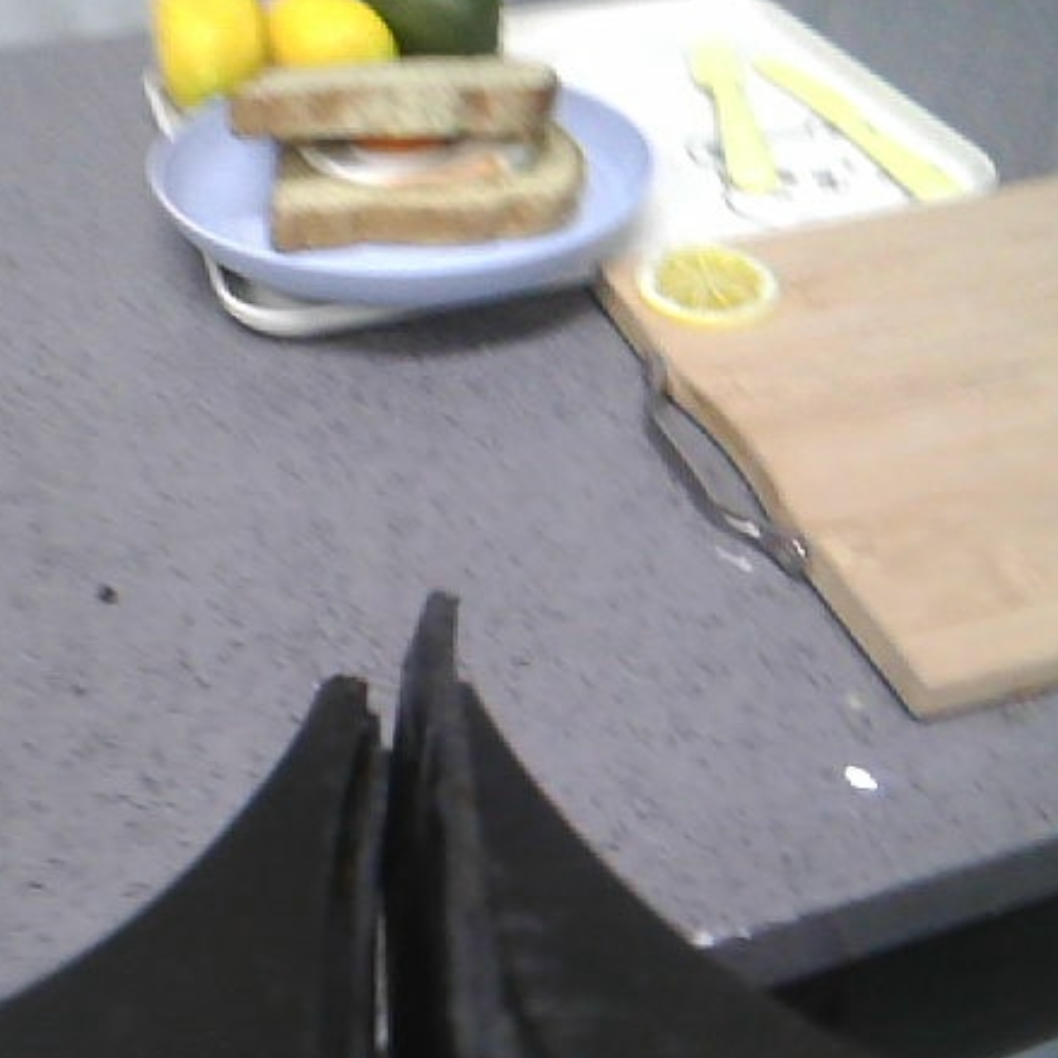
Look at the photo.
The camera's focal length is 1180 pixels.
the sandwich seen at <420, 150> span (cm) ... 13.7
nearer to lens (the sandwich seen at <420, 150> / the green fruit seen at <442, 13>) ... sandwich
width across the sandwich seen at <420, 150> (cm) ... 8.0
straight-line distance the sandwich seen at <420, 150> to the pale blue plate seen at <210, 177> (cm) ... 10.4
